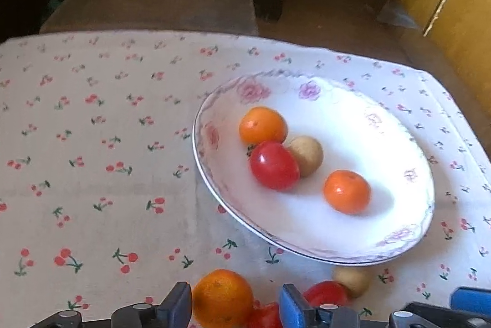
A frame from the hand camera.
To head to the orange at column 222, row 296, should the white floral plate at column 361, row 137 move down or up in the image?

down

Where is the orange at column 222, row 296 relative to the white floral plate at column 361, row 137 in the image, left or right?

left

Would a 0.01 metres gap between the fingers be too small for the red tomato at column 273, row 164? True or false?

true

